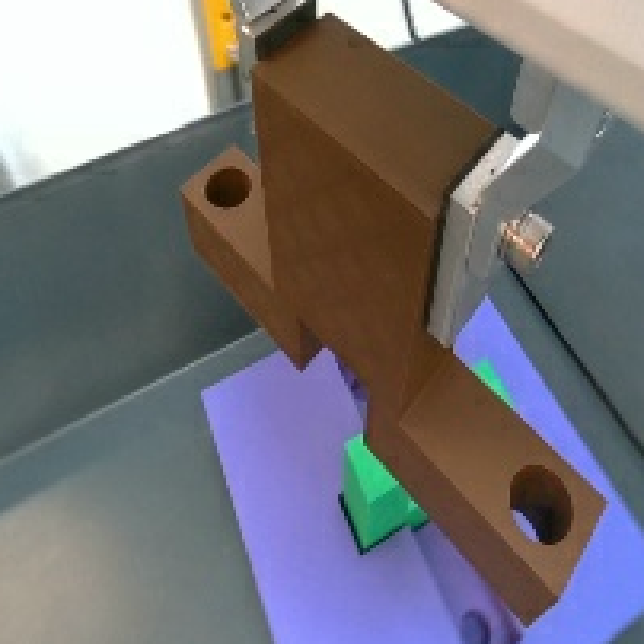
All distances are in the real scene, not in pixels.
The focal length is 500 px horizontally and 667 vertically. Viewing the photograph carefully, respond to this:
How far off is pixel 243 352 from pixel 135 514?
0.132m

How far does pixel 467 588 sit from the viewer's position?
31.7cm

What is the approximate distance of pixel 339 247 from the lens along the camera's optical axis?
13.4 cm

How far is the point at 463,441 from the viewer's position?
0.508 feet

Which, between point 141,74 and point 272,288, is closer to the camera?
point 272,288

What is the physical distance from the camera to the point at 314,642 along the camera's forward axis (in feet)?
0.940

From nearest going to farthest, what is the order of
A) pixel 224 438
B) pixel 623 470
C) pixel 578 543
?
pixel 578 543
pixel 224 438
pixel 623 470

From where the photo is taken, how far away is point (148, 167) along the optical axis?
14.07 inches

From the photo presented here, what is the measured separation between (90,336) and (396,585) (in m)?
0.267

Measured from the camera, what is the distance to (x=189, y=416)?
16.41 inches

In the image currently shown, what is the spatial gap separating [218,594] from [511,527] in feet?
0.868

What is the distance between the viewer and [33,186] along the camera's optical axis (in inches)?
12.90

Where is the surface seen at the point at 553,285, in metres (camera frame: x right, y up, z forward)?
(0.212, 0.025, 0.448)

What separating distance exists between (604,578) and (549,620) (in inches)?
1.65

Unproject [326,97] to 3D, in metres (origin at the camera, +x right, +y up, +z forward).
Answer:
(0.001, 0.041, 0.121)

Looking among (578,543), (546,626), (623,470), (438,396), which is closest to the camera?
(578,543)

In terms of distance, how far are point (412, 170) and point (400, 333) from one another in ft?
0.117

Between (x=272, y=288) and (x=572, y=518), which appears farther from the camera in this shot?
(x=272, y=288)

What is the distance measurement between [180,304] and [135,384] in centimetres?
6.6

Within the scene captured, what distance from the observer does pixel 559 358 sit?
43.5 centimetres

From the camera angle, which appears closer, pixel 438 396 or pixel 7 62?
pixel 438 396

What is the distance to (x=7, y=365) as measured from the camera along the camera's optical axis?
1.214 feet

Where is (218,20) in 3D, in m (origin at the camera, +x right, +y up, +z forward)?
(-0.078, 0.170, 0.377)
